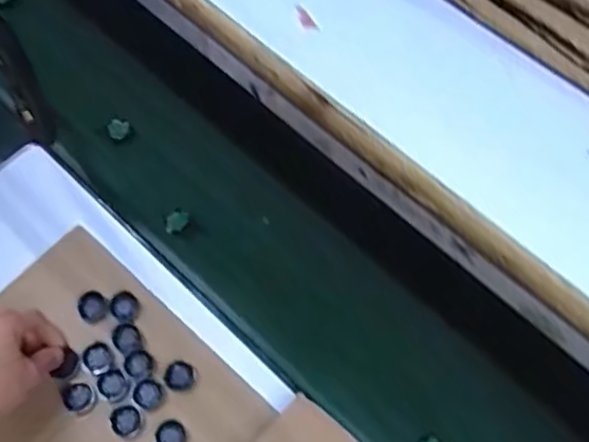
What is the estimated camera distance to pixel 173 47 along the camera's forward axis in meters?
0.764

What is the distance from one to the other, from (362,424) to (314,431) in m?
0.141

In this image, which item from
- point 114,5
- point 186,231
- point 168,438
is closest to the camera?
point 168,438

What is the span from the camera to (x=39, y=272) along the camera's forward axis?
64.1 cm

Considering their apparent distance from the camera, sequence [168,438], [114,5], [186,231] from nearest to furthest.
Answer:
[168,438] < [186,231] < [114,5]

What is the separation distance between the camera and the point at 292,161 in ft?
2.349

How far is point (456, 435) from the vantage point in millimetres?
708

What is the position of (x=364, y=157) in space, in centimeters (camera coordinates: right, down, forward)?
(2.8, -2.5, 25.7)

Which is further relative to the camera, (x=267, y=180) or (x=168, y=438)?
(x=267, y=180)

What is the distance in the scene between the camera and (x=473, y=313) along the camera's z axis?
0.727 m

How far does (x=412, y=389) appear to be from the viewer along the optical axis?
28.42 inches

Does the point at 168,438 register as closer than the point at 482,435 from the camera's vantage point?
Yes

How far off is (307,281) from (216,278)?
0.334ft

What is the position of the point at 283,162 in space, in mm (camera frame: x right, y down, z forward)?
(-12, -66, 723)

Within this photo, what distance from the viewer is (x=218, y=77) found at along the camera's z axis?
2.498ft

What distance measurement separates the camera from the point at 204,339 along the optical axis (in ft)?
2.085

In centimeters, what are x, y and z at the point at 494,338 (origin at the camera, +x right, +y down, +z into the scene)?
(22.1, 13.1, 72.2)

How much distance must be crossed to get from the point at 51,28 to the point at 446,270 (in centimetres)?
56.7

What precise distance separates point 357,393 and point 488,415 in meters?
0.141

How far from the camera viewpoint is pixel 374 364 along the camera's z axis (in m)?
0.726

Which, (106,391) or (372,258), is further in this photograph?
(372,258)

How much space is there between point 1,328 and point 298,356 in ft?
1.014

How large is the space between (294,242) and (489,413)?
28.2 cm
